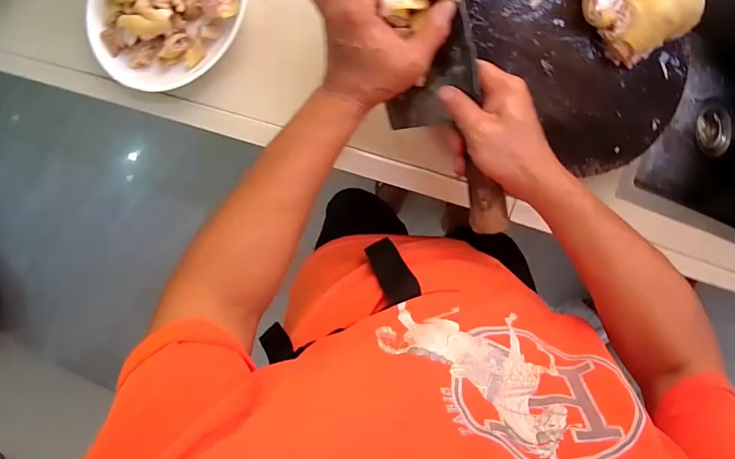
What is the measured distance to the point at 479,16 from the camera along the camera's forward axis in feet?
1.494

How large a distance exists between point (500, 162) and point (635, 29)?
0.255 meters

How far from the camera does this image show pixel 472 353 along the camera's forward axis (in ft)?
1.010

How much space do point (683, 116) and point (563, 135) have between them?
451mm

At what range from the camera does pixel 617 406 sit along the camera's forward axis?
0.264 m

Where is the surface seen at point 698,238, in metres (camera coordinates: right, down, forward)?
(0.511, 0.028, 0.570)

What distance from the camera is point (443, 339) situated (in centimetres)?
30.6

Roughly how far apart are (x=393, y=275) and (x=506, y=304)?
0.113 meters

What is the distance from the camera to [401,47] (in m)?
0.360

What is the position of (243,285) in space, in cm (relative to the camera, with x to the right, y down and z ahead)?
(-9.9, 4.6, 36.0)

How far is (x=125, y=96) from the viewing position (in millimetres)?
521

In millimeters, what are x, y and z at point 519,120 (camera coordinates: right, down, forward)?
(125, -88, 353)

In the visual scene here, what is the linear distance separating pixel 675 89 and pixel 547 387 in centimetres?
42.5

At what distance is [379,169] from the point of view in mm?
544

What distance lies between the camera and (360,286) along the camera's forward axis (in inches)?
18.07

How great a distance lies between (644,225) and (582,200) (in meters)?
0.305

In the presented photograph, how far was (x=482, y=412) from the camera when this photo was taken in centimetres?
26.2
